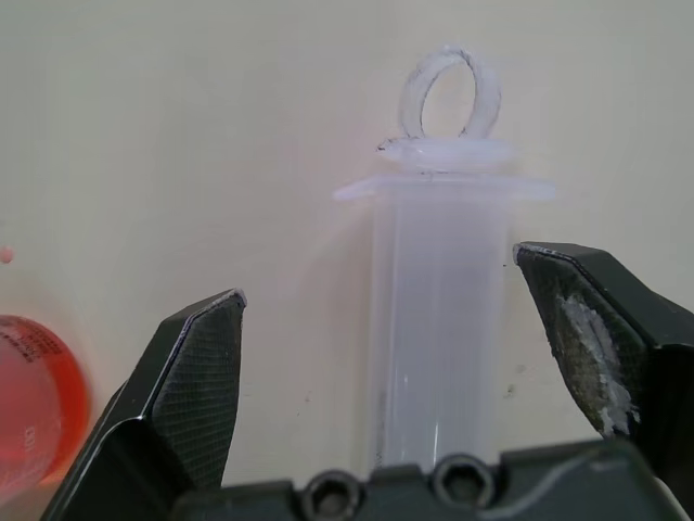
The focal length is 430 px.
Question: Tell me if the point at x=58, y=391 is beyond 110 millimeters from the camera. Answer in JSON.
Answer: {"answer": true}

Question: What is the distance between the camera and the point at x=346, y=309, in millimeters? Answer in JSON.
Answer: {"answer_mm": 136}

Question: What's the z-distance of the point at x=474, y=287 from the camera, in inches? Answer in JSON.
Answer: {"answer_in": 4.3}

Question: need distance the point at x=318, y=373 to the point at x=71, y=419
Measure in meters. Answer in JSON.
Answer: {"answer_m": 0.095}

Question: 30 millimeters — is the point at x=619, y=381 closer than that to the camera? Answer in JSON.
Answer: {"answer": false}

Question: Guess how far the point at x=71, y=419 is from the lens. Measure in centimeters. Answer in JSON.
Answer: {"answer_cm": 15.3}

